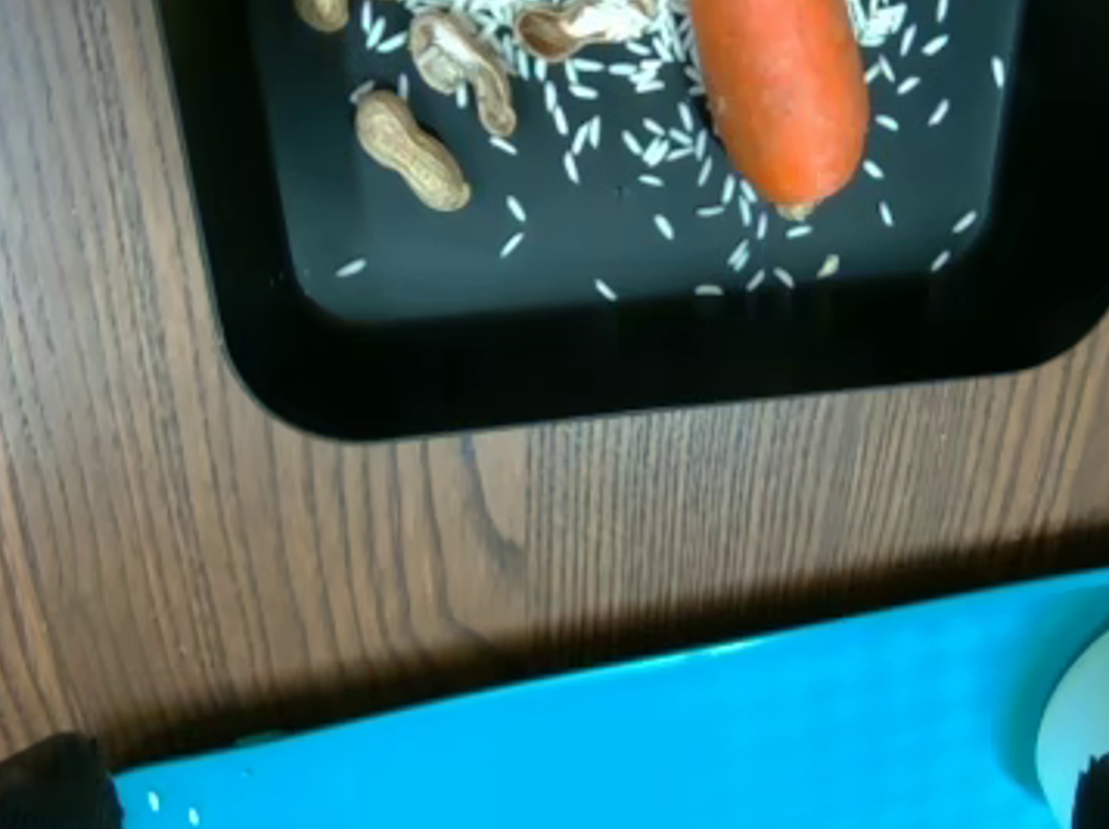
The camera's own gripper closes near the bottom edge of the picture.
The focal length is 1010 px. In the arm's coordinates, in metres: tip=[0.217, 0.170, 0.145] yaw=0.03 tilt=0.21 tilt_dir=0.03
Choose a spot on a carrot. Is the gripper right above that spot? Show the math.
Carrot: at (768, 7)
Spot straight below the gripper: (454, 295)
Gap right in the image ≈ 0.059 m
Gap up in the image ≈ 0.062 m
Image right, in the arm's axes = (cos(yaw), sin(yaw)) = (cos(0.03), sin(0.03)) = (1.000, 0.030)
Image up, in the arm's axes = (-sin(yaw), cos(yaw)) = (-0.030, 1.000)
Move = gap right × image right + gap up × image up = 0.059 × (1.000, 0.030) + 0.062 × (-0.030, 1.000) = (0.057, 0.064) m
New position = tip + move = (0.217, 0.170) + (0.057, 0.064) = (0.274, 0.234) m
Distance to move = √(0.057² + 0.064²) = 0.086 m
Lined up (within 0.02 m)? 0.086 ≥ 0.02, so no
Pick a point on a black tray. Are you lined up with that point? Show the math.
Black tray: at (479, 339)
Spot straight below the gripper: (454, 295)
Gap right in the image ≈ 0.006 m
Gap up in the image ≈ -0.009 m
Image right, in the arm's axes = (cos(yaw), sin(yaw)) = (cos(0.03), sin(0.03)) = (1.000, 0.030)
Image up, in the arm's axes = (-sin(yaw), cos(yaw)) = (-0.030, 1.000)
Move = gap right × image right + gap up × image up = 0.006 × (1.000, 0.030) + (-0.009) × (-0.030, 1.000) = (0.006, -0.009) m
New position = tip + move = (0.217, 0.170) + (0.006, -0.009) = (0.223, 0.161) m
Distance to move = √(0.006² + (-0.009)²) = 0.011 m
Lined up (within 0.02 m)? 0.011 < 0.02, so yes
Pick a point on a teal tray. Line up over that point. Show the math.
Teal tray: at (740, 815)
Spot straight below the gripper: (454, 295)
Gap right in the image ≈ 0.082 m
Gap up in the image ≈ -0.179 m
Image right, in the arm's axes = (cos(yaw), sin(yaw)) = (cos(0.03), sin(0.03)) = (1.000, 0.030)
Image up, in the arm's axes = (-sin(yaw), cos(yaw)) = (-0.030, 1.000)
Move = gap right × image right + gap up × image up = 0.082 × (1.000, 0.030) + (-0.179) × (-0.030, 1.000) = (0.087, -0.177) m
New position = tip + move = (0.217, 0.170) + (0.087, -0.177) = (0.304, -0.007) m
Distance to move = √(0.087² + (-0.177)²) = 0.197 m
Lined up before moving (within 0.02 m)? 0.197 ≥ 0.02, so no
